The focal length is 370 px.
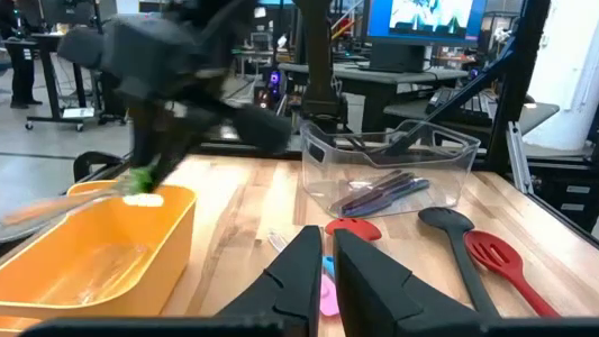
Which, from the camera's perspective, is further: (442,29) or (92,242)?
(442,29)

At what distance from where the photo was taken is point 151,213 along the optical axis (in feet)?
1.392

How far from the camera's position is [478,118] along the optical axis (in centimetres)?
85.8

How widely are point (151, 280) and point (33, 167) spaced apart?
2.849 metres

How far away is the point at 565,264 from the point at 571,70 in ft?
11.751

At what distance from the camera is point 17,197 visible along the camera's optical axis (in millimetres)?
2136

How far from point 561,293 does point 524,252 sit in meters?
0.080

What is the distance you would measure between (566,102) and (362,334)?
13.281 feet

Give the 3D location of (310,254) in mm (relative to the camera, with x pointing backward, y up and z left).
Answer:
(-85, -20, -3)

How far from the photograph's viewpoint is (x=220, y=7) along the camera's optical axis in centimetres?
26.1

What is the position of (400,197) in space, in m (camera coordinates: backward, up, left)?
(-0.549, -0.043, -0.152)

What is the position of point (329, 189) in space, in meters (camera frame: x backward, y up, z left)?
(-0.532, -0.030, -0.044)

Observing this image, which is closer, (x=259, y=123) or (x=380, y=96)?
(x=259, y=123)

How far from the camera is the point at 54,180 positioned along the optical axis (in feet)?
7.756

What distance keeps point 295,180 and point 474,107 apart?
0.526m

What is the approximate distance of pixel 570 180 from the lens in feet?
2.749

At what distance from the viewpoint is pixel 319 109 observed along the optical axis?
2.381 ft

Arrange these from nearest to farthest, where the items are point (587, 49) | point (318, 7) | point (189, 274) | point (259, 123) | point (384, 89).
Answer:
point (259, 123), point (189, 274), point (318, 7), point (384, 89), point (587, 49)

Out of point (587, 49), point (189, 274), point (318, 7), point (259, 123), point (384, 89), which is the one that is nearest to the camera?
point (259, 123)

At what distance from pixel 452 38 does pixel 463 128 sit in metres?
0.418

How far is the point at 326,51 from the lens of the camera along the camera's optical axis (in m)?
0.636

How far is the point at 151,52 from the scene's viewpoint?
9.83 inches

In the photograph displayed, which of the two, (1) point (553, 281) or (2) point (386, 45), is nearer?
(1) point (553, 281)
